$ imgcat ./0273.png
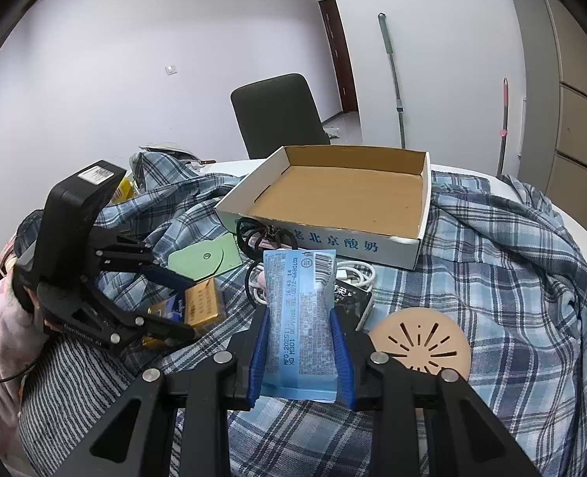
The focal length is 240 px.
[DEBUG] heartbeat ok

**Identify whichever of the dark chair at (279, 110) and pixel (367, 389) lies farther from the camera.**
Seen from the camera, of the dark chair at (279, 110) and pixel (367, 389) the further one is the dark chair at (279, 110).

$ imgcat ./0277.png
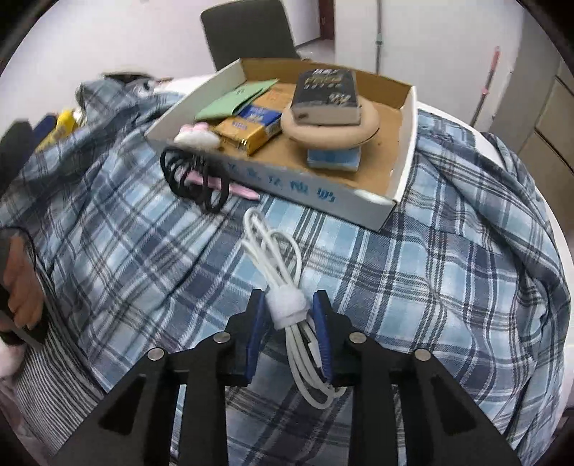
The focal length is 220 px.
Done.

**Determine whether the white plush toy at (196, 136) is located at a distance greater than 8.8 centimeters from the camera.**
Yes

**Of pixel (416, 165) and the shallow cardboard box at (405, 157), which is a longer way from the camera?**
Of pixel (416, 165) and the shallow cardboard box at (405, 157), the more remote from the camera is pixel (416, 165).

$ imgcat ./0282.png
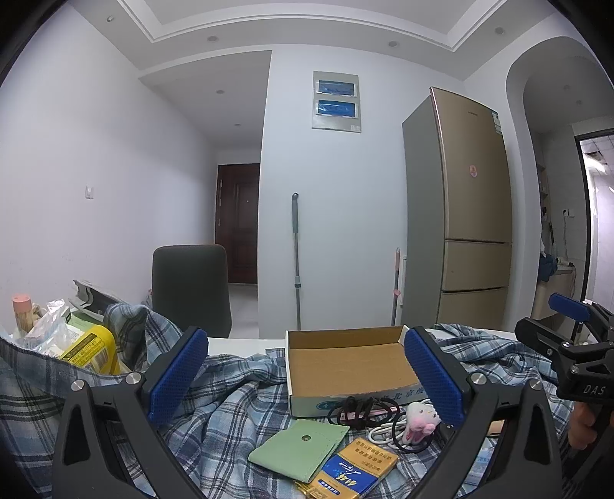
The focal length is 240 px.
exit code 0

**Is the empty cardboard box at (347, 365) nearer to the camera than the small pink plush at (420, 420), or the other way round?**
Comparing the small pink plush at (420, 420) and the empty cardboard box at (347, 365), the smaller distance from the camera belongs to the small pink plush.

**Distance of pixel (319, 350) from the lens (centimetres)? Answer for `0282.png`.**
The depth at pixel (319, 350) is 42.5 centimeters.

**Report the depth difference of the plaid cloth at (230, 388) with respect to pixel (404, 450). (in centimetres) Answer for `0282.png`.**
From the camera, the plaid cloth at (230, 388) is more distant than pixel (404, 450) by 9.4 centimeters.

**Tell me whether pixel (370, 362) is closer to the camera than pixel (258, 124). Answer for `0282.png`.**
Yes

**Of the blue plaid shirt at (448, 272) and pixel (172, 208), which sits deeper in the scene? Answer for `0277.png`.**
Of the blue plaid shirt at (448, 272) and pixel (172, 208), the more remote from the camera is pixel (172, 208).

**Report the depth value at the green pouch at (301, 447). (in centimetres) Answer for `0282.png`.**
The estimated depth of the green pouch at (301, 447) from the camera is 18.4 centimeters.

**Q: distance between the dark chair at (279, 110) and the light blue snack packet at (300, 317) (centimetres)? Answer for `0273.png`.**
Straight-line distance, the dark chair at (279, 110) to the light blue snack packet at (300, 317): 105.9 centimeters.

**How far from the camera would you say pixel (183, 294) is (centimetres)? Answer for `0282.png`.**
Pixel (183, 294) sits 93.7 centimeters from the camera.

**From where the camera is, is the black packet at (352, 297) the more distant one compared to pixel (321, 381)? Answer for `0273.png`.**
Yes

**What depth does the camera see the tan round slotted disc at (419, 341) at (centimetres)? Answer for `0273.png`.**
The distance between the camera and the tan round slotted disc at (419, 341) comes out to 13.8 centimeters.

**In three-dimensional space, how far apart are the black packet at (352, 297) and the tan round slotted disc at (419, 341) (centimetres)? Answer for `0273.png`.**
As the crow flies, the black packet at (352, 297) to the tan round slotted disc at (419, 341) is 6.0 centimeters.

